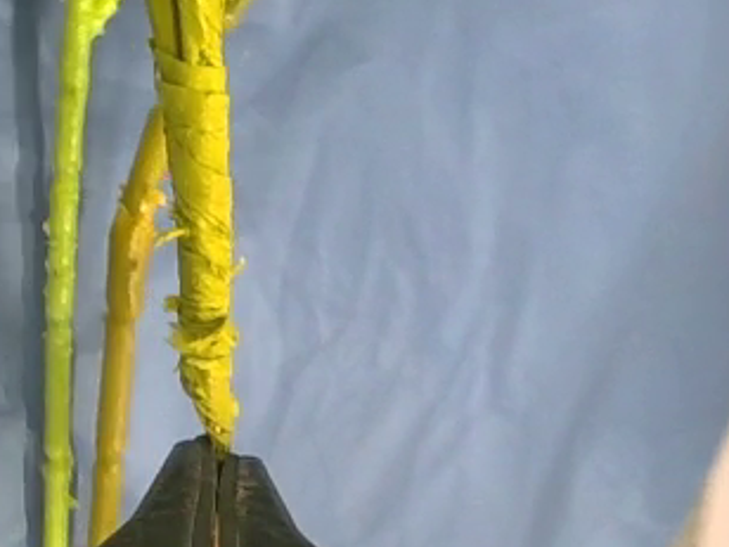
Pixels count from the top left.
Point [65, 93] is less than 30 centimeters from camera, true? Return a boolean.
True

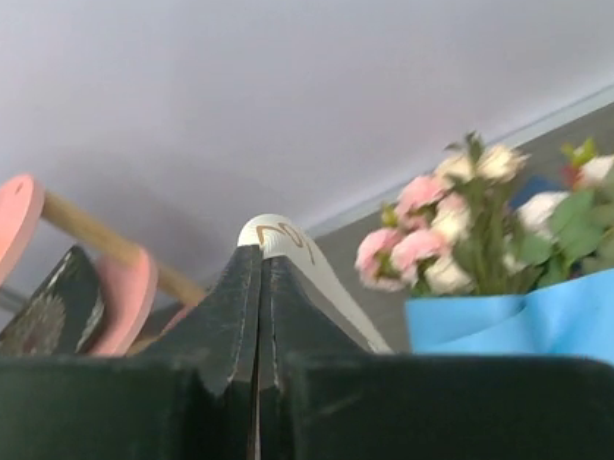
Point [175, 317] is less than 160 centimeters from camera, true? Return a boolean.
True

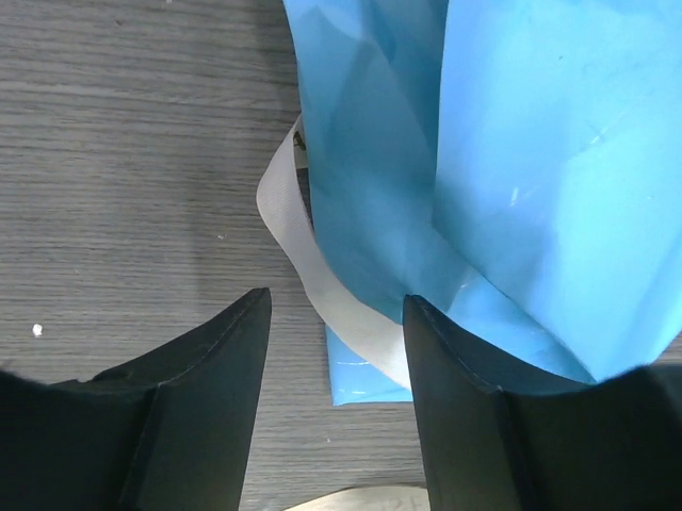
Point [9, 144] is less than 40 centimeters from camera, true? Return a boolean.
True

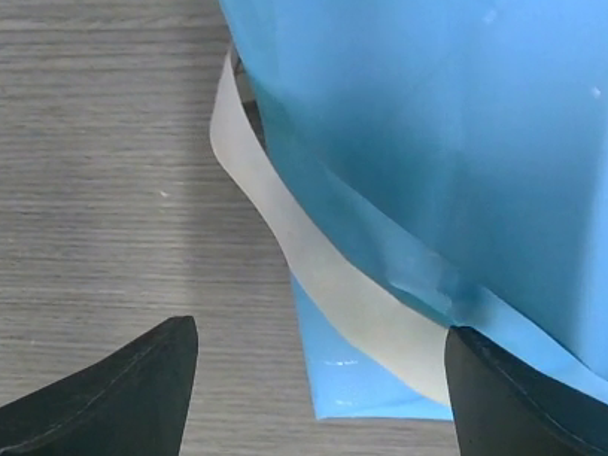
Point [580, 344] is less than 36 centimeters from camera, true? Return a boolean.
True

